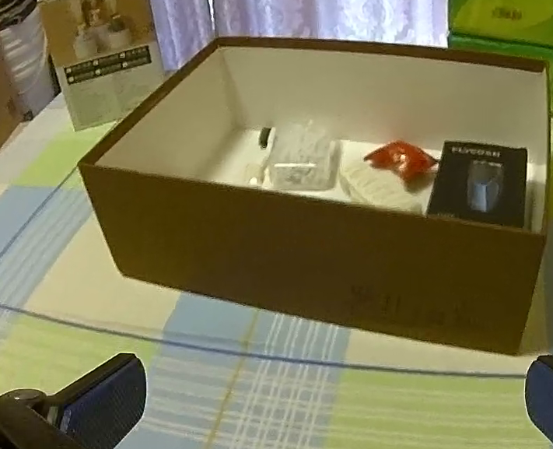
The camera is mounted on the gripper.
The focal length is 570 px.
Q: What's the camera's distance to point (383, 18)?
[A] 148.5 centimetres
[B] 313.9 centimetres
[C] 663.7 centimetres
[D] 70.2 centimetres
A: [A] 148.5 centimetres
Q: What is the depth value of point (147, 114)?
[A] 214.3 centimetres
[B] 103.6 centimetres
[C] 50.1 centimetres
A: [C] 50.1 centimetres
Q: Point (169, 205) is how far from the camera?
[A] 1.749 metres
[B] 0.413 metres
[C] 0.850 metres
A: [B] 0.413 metres
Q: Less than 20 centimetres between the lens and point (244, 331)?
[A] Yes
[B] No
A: [B] No
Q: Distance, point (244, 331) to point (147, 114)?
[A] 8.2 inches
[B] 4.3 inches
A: [A] 8.2 inches
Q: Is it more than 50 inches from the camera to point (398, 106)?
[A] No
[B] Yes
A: [A] No
